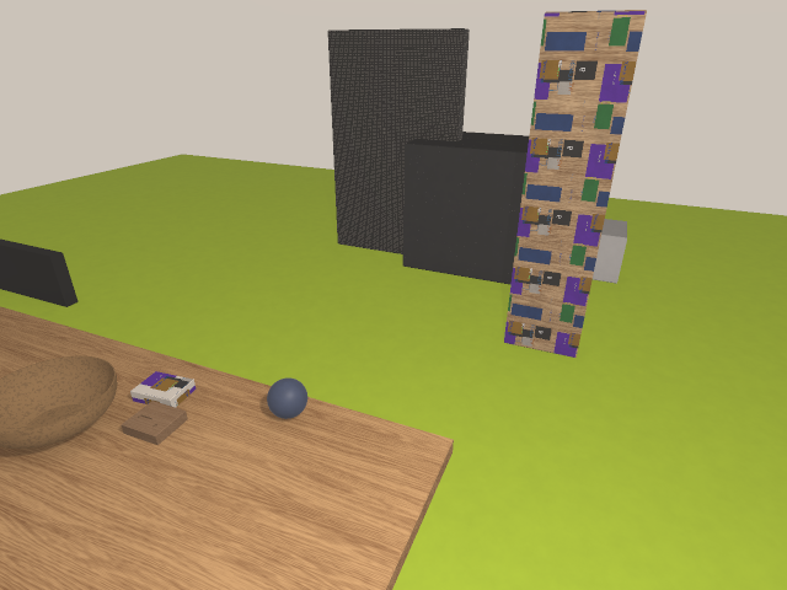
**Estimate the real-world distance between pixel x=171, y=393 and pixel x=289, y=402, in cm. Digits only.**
21.1

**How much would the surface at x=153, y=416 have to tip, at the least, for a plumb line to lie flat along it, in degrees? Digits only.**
88

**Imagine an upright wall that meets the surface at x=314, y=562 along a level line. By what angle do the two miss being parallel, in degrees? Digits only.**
90

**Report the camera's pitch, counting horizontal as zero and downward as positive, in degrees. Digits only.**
26

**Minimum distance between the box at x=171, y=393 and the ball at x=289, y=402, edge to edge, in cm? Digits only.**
15.2

